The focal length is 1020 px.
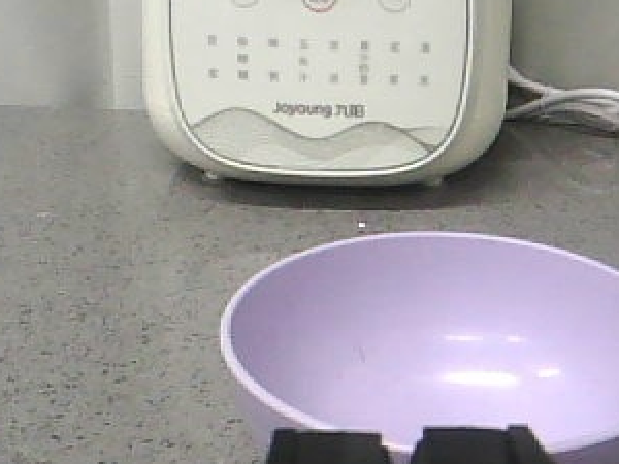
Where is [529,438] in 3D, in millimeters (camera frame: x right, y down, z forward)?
(24, 22, 108)

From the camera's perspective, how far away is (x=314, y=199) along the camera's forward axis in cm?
54.8

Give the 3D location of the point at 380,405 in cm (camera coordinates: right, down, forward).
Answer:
(2.4, 5.7, 33.5)

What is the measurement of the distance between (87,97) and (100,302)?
322mm

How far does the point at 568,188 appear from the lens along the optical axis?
0.566 meters

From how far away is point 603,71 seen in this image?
69.0cm

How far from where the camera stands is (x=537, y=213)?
20.94 inches

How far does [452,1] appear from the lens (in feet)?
1.607

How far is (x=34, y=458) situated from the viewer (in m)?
0.334

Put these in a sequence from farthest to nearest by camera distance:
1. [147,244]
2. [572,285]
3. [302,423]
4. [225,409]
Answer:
1. [147,244]
2. [225,409]
3. [572,285]
4. [302,423]

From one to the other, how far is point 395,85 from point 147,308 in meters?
0.168

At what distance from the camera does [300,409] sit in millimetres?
320

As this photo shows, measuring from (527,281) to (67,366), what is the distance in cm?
17.3

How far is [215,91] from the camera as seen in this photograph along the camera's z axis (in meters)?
0.514

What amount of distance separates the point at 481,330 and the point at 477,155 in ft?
0.709

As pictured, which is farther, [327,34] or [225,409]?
[327,34]

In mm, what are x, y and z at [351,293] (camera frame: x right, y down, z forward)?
(14, 21, 343)

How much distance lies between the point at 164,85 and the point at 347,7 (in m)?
0.106

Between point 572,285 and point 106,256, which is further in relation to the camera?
point 106,256

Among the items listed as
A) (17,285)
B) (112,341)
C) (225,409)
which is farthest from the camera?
(17,285)

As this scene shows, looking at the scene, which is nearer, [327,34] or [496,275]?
[496,275]

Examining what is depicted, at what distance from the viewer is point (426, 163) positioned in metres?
0.519

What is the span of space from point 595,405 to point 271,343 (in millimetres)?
103
